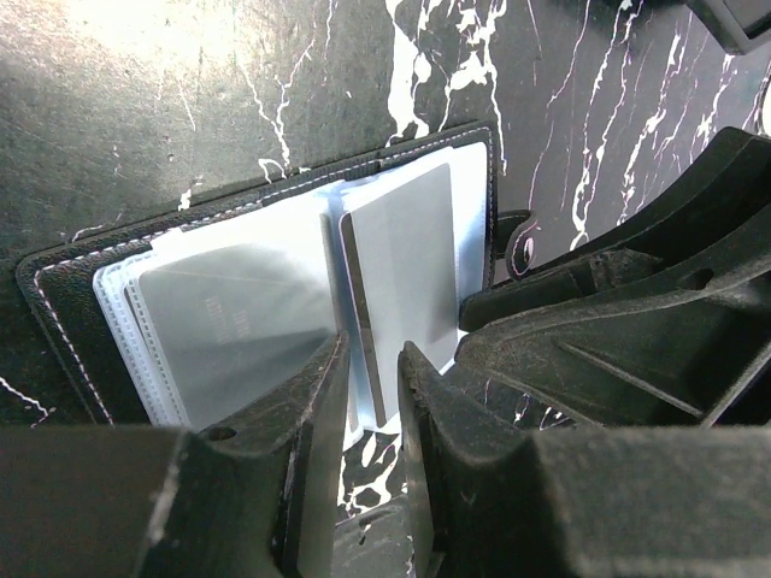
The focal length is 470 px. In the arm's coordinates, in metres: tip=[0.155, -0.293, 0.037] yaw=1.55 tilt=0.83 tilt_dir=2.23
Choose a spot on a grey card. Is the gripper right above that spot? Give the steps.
Grey card: at (410, 265)
Going straight down, the gripper lands at: (354, 342)
Error right in the image ≈ 0.025 m
Error up in the image ≈ 0.021 m
Image right, in the arm's axes = (cos(yaw), sin(yaw)) = (cos(1.55), sin(1.55)) = (0.021, 1.000)
Image up, in the arm's axes = (-sin(yaw), cos(yaw)) = (-1.000, 0.021)
Move = error right × image right + error up × image up = 0.025 × (0.021, 1.000) + 0.021 × (-1.000, 0.021) = (-0.020, 0.025) m
New position = tip + move = (0.155, -0.293) + (-0.020, 0.025) = (0.135, -0.268) m
Distance to move = √((-0.020)² + 0.025²) = 0.032 m
Lined up (within 0.02 m)? 0.032 ≥ 0.02, so no
